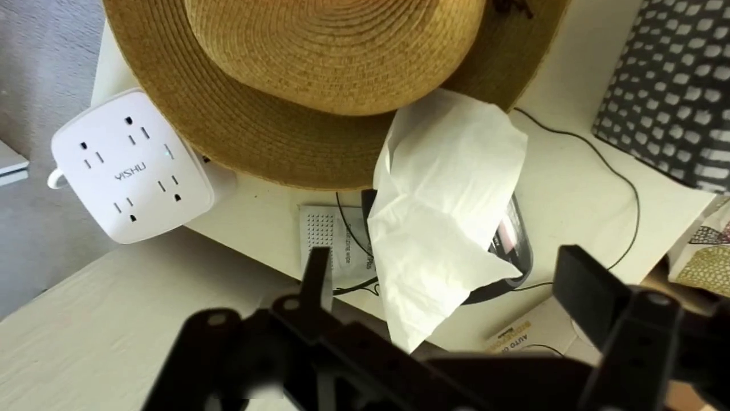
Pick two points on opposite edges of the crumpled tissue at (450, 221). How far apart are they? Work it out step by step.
Real span: about 7.5 cm
Endpoints: (368, 218), (498, 224)
Span in the image = sqrt((498 - 368)^2 + (224 - 218)^2) = 130 px
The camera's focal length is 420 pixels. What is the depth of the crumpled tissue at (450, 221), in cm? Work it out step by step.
Distance = focal length * real span / span in the image = 420 * 7.5 / 130 = 24.2 cm
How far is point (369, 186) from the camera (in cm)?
25.2
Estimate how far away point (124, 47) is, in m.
0.27
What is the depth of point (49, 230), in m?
1.20
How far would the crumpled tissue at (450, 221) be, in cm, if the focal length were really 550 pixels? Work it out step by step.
Distance = focal length * real span / span in the image = 550 * 7.5 / 130 = 31.7 cm
